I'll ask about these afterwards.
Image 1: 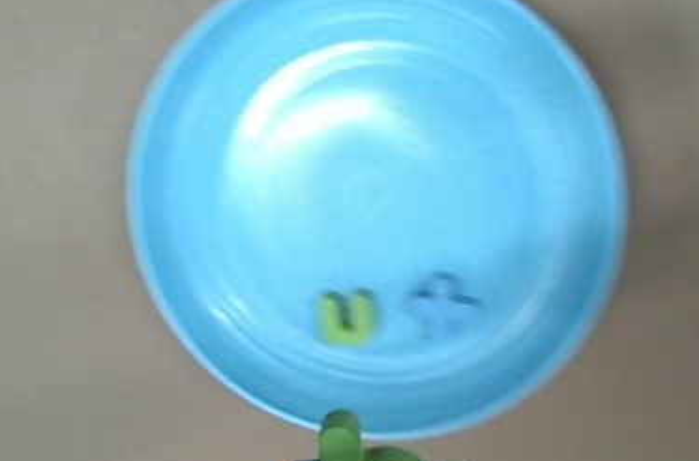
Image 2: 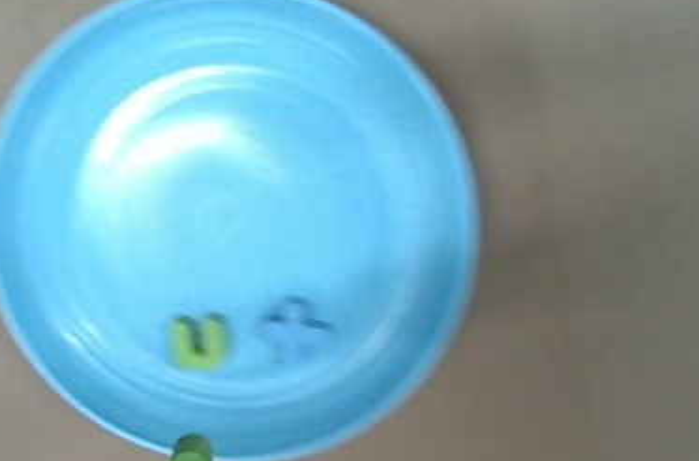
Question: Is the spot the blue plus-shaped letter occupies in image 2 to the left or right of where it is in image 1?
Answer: Left

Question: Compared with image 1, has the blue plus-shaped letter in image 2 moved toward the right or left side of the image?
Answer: Left

